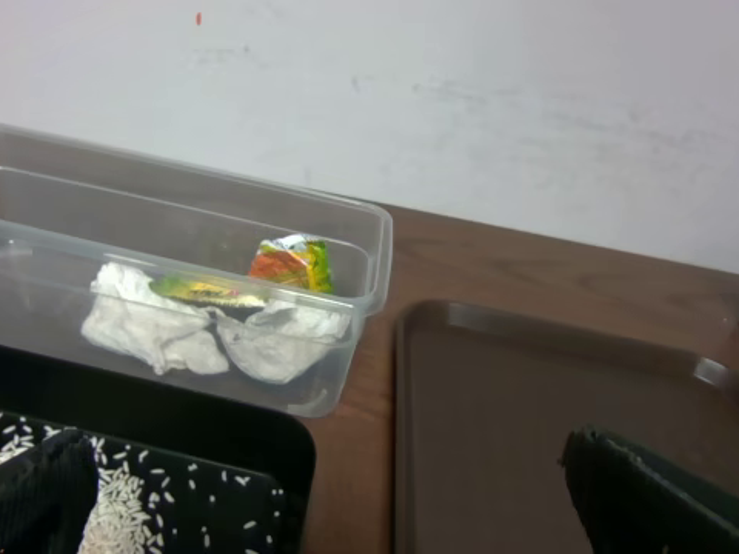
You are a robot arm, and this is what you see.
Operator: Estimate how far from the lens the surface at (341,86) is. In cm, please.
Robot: 55 centimeters.
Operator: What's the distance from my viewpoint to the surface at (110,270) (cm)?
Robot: 26 centimeters.
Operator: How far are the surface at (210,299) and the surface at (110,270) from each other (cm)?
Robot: 6 centimeters.
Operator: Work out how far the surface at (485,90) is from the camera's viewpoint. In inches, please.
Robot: 22 inches.
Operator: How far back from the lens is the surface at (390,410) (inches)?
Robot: 13 inches.
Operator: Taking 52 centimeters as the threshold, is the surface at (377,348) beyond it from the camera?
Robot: No.
